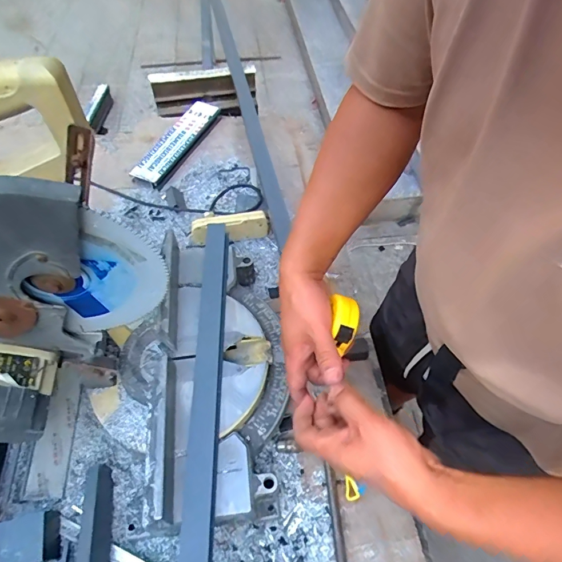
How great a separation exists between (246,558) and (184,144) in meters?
0.915

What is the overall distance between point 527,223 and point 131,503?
24.75 inches

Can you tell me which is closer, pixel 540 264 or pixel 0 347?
pixel 540 264

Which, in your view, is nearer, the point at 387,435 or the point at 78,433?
the point at 387,435

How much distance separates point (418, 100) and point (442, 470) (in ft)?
1.186

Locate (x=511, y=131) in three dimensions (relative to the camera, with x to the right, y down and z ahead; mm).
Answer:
(143, -92, 250)

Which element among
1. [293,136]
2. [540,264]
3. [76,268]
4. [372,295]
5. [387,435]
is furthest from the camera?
[372,295]

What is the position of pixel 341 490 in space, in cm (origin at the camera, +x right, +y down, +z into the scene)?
(9.2, 32.1, 60.2)

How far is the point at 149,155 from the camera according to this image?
1013 mm

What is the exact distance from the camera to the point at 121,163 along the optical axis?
110.9 centimetres

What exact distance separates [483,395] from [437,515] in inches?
8.38

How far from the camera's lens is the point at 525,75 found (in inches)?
9.07

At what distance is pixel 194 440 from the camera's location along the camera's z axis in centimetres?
57.3

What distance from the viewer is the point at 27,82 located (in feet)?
1.164

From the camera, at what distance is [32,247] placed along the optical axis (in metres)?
0.385

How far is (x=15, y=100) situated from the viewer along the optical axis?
362 millimetres

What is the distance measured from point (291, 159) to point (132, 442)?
2.521ft

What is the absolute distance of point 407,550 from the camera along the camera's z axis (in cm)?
55.7

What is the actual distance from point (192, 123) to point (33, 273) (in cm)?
78.9

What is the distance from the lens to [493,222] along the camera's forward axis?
287mm

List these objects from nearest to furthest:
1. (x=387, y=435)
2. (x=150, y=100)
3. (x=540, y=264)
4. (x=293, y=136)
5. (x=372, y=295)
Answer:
(x=540, y=264), (x=387, y=435), (x=293, y=136), (x=372, y=295), (x=150, y=100)

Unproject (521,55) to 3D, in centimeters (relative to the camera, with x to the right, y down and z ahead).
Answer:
(13.5, -12.6, 22.9)

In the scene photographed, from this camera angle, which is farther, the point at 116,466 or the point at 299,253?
the point at 116,466
